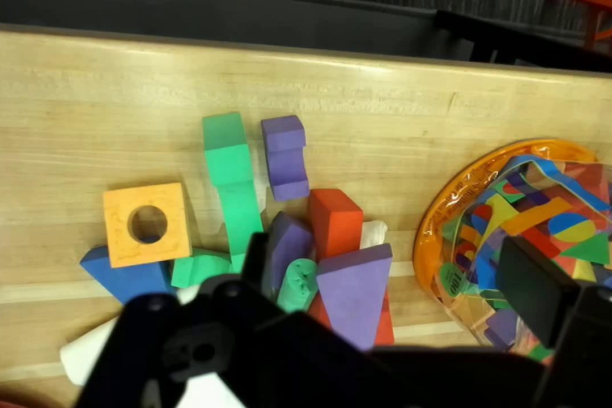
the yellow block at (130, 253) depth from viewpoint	40cm
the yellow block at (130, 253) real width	7cm
